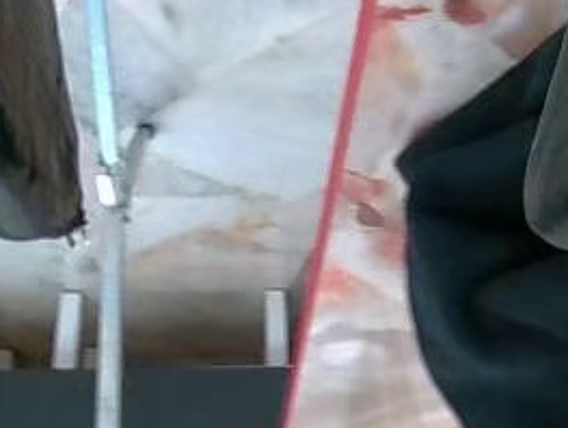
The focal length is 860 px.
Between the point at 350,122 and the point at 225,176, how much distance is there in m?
1.25

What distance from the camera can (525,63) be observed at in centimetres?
21.4

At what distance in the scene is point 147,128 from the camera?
4.464ft

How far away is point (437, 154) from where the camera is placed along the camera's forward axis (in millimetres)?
227

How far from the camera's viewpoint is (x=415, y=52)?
0.707ft

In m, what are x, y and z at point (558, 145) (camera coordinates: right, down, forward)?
(0.029, -0.007, 0.093)

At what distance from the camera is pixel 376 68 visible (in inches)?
8.63

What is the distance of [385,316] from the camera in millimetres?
329

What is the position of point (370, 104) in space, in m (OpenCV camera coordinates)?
(0.023, -0.028, 0.230)

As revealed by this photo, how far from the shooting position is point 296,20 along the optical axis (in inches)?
47.61

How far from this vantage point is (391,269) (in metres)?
0.30

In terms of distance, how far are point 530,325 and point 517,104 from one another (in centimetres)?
5.5

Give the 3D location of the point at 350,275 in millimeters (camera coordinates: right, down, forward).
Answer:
(24, 22, 305)

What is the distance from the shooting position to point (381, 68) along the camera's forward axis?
21.9cm

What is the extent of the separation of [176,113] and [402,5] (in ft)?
3.84
